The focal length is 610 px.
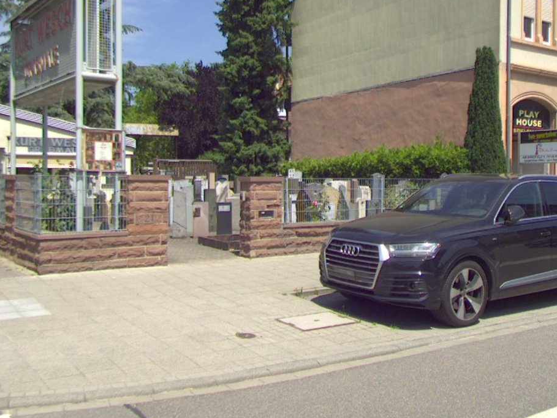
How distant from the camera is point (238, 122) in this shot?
95.5 ft

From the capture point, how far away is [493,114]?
61.8ft

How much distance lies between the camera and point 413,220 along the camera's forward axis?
23.8 ft

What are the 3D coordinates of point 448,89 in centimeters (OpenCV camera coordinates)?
(606, -408, 2141)

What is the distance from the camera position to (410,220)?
23.7 feet

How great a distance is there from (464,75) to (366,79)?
520cm

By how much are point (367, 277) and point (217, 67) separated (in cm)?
2401

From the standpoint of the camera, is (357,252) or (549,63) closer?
(357,252)

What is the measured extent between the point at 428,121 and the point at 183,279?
15760 millimetres

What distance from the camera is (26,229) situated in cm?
951

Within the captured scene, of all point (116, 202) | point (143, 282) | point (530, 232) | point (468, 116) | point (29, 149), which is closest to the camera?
point (530, 232)

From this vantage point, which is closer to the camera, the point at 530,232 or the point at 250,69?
the point at 530,232

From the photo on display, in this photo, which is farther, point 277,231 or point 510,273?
point 277,231

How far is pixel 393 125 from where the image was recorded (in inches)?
943

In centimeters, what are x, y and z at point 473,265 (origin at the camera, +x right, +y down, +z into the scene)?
(219, 61, 682)

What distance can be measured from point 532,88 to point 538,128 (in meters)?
2.17

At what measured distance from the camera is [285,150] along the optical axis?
3005cm

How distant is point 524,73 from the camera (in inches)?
794

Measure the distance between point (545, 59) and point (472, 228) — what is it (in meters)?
16.3

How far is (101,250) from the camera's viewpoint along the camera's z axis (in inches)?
365

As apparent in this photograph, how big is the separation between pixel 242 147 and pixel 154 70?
1296 inches

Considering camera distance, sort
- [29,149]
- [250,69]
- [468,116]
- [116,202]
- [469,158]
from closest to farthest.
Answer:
[116,202] < [469,158] < [468,116] < [29,149] < [250,69]

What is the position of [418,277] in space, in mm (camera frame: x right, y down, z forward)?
(1492, 701, 6512)
